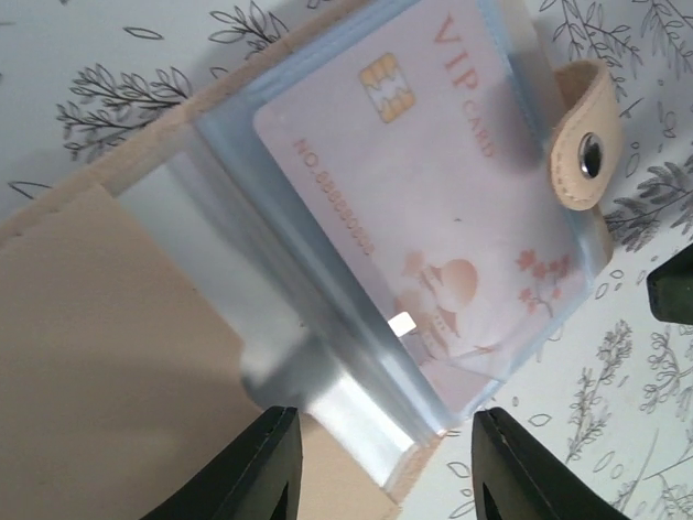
(1) Please estimate how far the surface at (598, 328) lies from the surface at (186, 343).
A. 5.2 in
B. 11.1 in
C. 7.6 in
Solution: A
(2) Distance of the surface at (173, 215) from the lens?
A. 9.1 in
B. 3.7 in
C. 2.3 in
D. 5.8 in
Solution: B
(3) Camera-wise, the surface at (640, 53) or the surface at (472, 238), which is closer?
A. the surface at (640, 53)
B. the surface at (472, 238)
Solution: B
